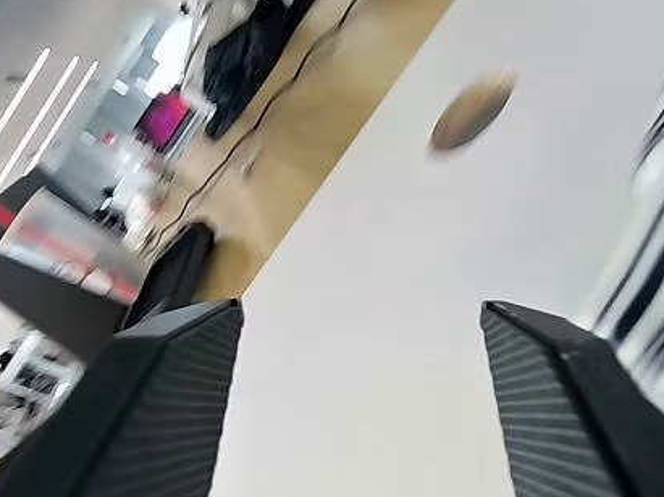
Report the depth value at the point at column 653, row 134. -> Close to 15.2 cm.
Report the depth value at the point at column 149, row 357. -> Close to 7.2 cm.
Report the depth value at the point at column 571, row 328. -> Close to 7.6 cm.
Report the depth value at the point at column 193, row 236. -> Close to 58.6 cm.
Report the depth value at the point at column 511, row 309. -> Close to 9.0 cm.
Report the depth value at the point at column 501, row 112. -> Close to 24.1 cm.
